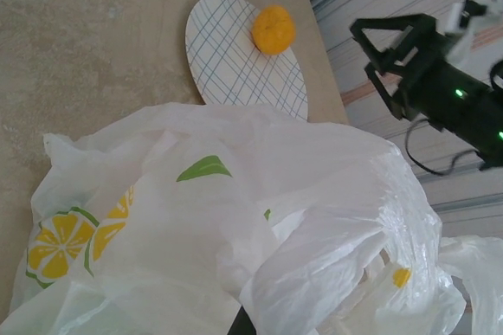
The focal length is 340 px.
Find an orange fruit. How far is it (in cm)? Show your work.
Location: (274, 31)
Edge pixels: (263, 10), (283, 51)
Size in the image = √((283 − 263)² + (51 − 10)²) = 46 px
Physical size ≈ 6.7 cm
Distance from the camera = focal length × physical size ÷ size in the image = 340 × 6.7 ÷ 46 = 49.5 cm
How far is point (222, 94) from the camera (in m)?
0.464
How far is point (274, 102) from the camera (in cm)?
54.6
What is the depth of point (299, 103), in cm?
59.3
